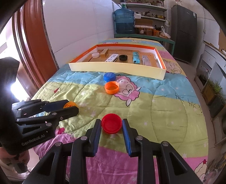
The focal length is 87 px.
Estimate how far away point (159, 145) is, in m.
0.07
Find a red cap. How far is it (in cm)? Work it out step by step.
Position in the image: (111, 125)
Edge pixels: (111, 113), (111, 134)
Apparent span = 134 - 113 = 21 px
Actual span ≈ 3.1 cm
Distance = focal length * actual span / apparent span = 87 * 3.1 / 21 = 12.8 cm
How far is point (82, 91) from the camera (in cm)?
19.9
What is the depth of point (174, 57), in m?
1.49
